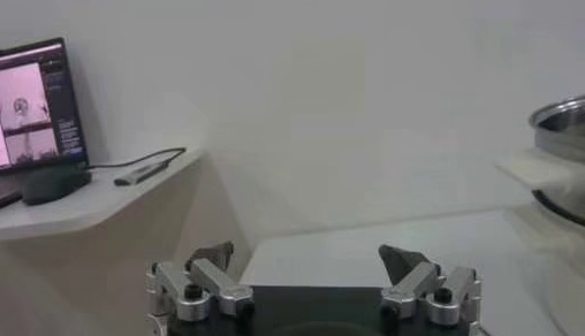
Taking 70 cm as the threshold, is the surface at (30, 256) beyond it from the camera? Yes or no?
Yes
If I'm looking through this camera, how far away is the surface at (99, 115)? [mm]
771 mm
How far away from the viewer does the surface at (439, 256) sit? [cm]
57.5 cm
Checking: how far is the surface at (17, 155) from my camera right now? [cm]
77.2 cm
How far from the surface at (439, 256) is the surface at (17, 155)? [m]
0.827 m
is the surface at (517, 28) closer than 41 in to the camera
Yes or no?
Yes
